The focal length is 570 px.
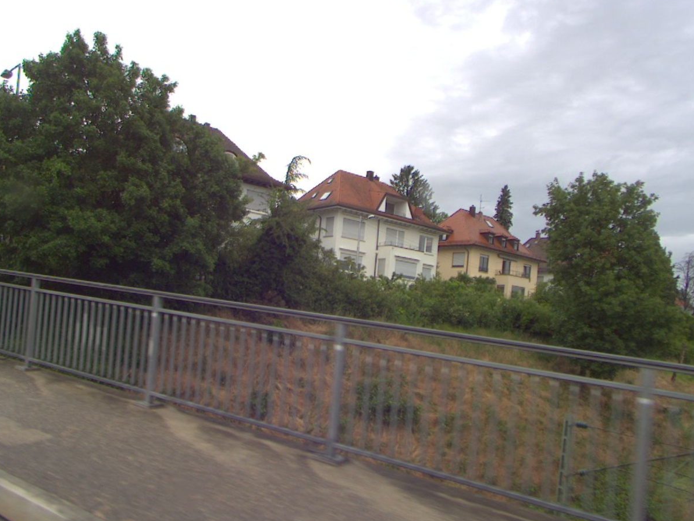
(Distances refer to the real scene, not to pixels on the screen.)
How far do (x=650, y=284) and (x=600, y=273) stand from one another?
4.05 meters

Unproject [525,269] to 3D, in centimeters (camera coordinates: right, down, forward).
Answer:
(2410, 130, 8048)

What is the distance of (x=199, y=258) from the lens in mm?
17906

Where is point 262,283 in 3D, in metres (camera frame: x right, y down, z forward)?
(-3.68, 0.97, 24.52)

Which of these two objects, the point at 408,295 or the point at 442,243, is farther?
the point at 442,243

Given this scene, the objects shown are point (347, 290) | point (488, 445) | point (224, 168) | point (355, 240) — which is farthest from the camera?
point (355, 240)

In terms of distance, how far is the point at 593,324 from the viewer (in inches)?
1314

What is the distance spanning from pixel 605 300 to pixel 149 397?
24920 mm

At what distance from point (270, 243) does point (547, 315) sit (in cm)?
2141

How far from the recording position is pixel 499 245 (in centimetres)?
7513

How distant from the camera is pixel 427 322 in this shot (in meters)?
32.5

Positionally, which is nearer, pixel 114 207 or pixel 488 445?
pixel 114 207

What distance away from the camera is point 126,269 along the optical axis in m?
18.0

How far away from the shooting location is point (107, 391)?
55.7 feet

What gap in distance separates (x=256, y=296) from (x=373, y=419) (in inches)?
276

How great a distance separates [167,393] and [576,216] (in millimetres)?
24863

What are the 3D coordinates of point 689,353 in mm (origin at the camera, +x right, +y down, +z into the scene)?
(31299, 8379, 55273)

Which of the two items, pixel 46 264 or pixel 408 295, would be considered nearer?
pixel 46 264

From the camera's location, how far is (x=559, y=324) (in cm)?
3528

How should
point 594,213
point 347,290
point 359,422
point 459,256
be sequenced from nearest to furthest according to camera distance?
point 359,422 → point 347,290 → point 594,213 → point 459,256

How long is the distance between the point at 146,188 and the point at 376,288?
51.0 ft

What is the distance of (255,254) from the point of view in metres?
23.8

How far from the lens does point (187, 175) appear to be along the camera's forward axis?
18.5 meters
